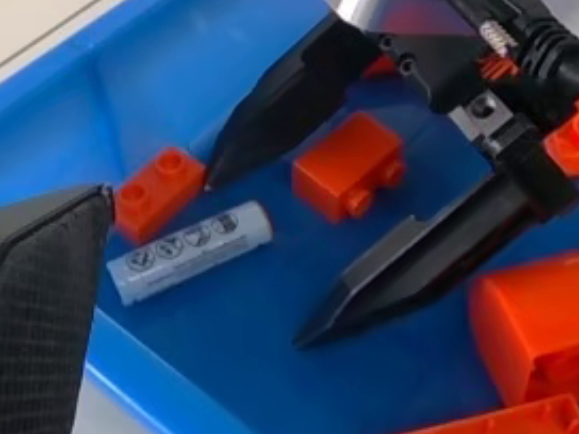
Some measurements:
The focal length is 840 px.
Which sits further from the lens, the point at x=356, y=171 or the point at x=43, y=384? The point at x=356, y=171
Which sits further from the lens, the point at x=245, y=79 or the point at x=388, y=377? The point at x=245, y=79
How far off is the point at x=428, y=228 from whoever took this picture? 205 mm
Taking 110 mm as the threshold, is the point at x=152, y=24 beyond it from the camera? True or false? True
